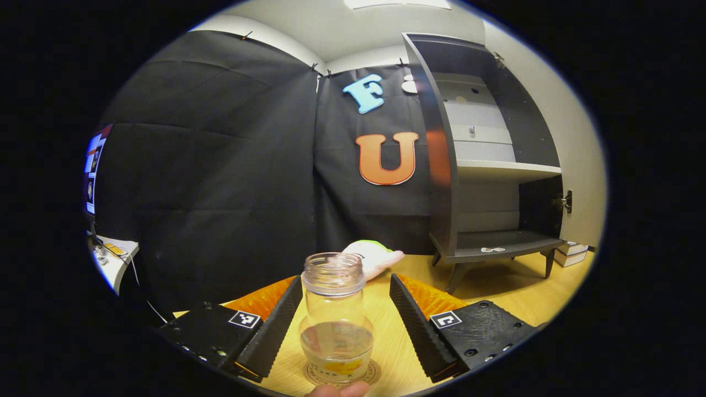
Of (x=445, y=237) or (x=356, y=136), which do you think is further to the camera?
(x=356, y=136)

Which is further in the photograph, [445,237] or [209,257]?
[209,257]

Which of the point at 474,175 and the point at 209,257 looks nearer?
the point at 474,175

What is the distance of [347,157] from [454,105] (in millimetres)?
625

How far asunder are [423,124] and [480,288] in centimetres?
85.4

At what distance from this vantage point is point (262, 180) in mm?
736

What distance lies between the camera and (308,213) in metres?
0.96

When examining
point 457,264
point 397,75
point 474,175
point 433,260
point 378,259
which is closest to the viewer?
point 457,264

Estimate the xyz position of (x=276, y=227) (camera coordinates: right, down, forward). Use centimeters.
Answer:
(-36.3, 14.9, 79.2)

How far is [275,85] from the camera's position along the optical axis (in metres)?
0.72

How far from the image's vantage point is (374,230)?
2.821 feet

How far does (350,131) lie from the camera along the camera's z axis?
941mm

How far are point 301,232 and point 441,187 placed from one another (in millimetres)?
764

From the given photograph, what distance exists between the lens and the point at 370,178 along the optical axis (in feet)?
2.87

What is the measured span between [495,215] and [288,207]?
2.979 ft

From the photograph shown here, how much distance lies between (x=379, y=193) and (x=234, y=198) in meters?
0.67

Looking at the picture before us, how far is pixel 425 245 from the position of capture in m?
0.76

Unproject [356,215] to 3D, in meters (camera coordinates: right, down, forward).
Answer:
(0.026, 0.087, 0.897)

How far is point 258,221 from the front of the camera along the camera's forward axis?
2.353ft

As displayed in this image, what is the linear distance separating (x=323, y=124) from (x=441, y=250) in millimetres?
1008

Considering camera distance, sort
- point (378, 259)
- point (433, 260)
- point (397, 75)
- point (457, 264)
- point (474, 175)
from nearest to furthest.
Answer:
point (457, 264) < point (474, 175) < point (378, 259) < point (433, 260) < point (397, 75)

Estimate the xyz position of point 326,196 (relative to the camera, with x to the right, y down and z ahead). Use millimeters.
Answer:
(-137, -28, 975)

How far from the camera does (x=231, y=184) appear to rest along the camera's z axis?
61.4 centimetres
